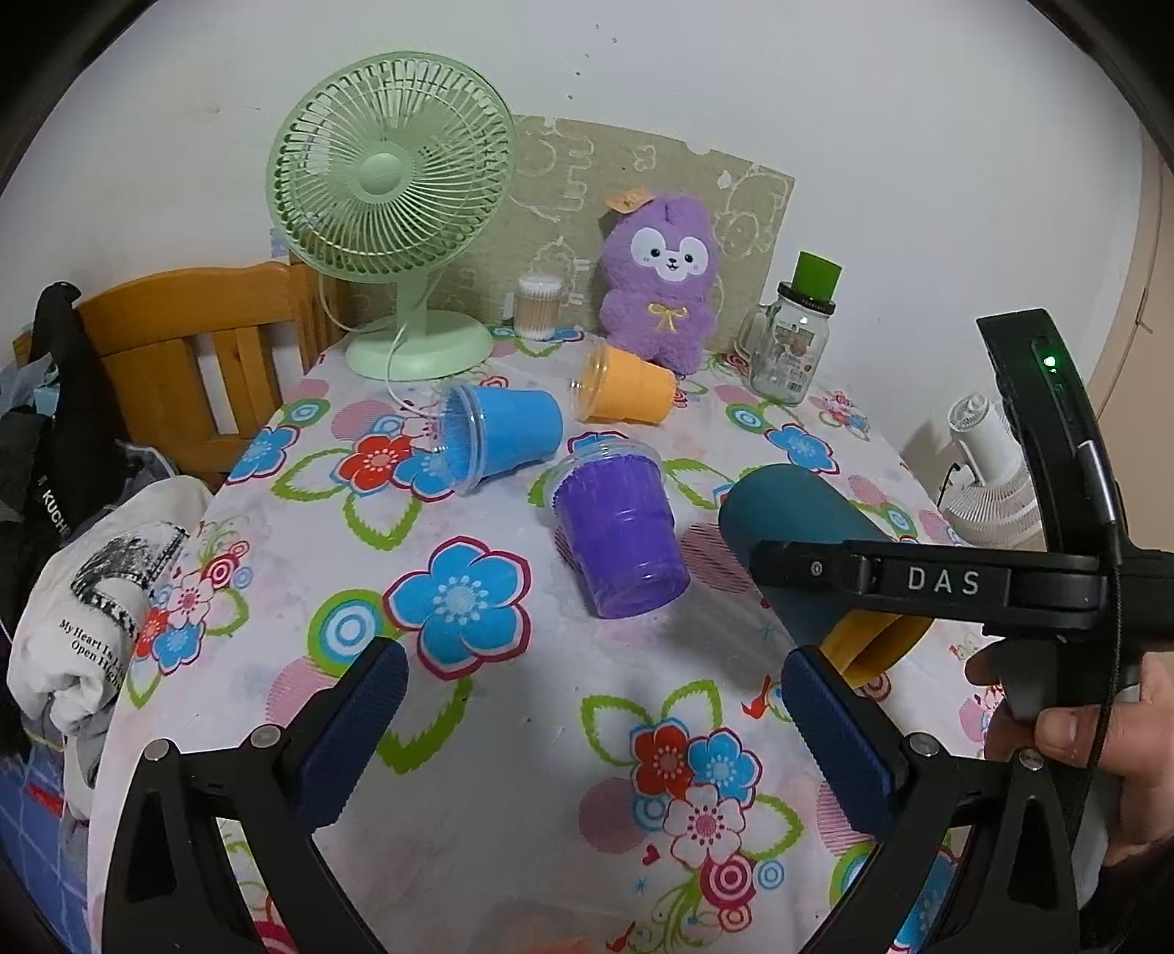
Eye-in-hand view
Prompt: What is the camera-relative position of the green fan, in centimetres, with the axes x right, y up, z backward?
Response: (-15.1, 26.5, -24.3)

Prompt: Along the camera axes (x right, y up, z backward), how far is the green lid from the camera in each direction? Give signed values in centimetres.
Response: (25.3, 26.5, -41.1)

